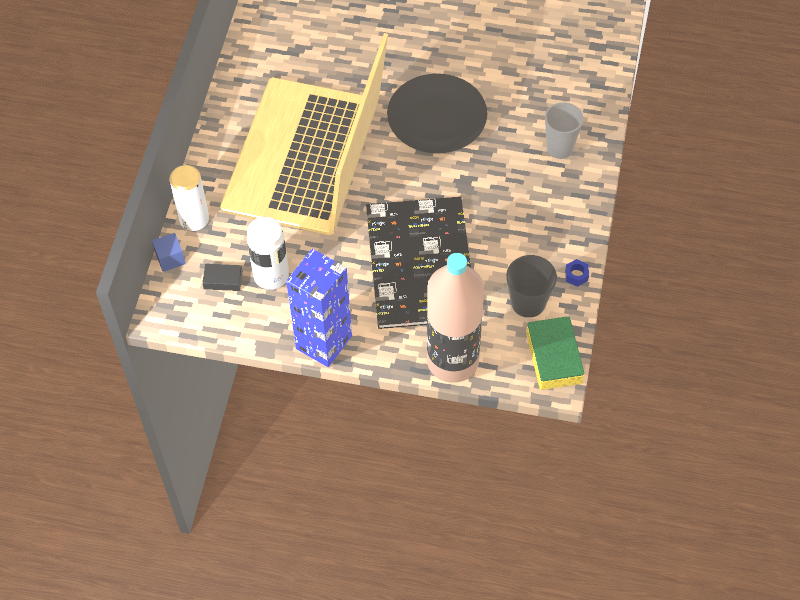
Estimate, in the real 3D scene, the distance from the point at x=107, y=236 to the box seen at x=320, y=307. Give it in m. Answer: 1.47 m.
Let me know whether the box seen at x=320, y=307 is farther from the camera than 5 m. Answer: Nope.
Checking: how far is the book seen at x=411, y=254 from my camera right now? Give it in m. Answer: 2.66 m.
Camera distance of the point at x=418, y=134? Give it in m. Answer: 2.80 m.
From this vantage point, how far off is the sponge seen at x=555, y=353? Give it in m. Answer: 2.53 m.
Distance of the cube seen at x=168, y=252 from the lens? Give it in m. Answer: 2.63 m.
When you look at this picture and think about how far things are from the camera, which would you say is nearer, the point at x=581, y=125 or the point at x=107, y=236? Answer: The point at x=581, y=125.
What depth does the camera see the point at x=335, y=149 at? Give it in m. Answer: 2.78 m.
